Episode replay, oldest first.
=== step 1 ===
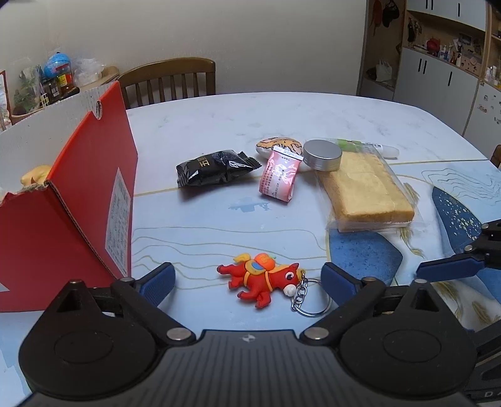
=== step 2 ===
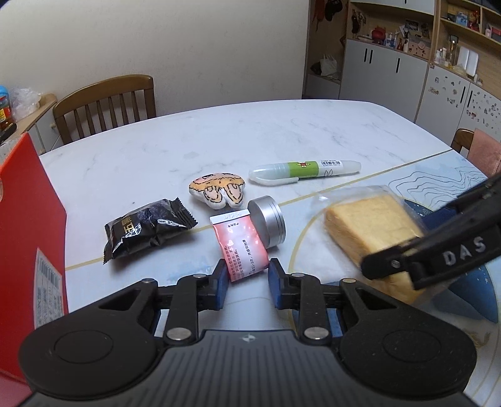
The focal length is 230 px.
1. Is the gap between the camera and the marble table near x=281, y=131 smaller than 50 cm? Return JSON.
{"answer": true}
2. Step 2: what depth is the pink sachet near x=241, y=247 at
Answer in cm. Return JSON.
{"answer_cm": 14.9}
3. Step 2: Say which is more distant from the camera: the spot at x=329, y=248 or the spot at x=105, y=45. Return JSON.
{"answer": "spot at x=105, y=45"}
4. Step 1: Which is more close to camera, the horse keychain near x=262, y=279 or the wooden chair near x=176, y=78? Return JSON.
{"answer": "horse keychain"}
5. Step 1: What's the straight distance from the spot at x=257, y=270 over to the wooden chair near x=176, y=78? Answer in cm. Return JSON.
{"answer_cm": 104.5}
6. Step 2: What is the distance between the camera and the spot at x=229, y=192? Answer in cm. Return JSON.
{"answer_cm": 19.9}
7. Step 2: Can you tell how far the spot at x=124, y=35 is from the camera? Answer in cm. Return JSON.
{"answer_cm": 67.5}
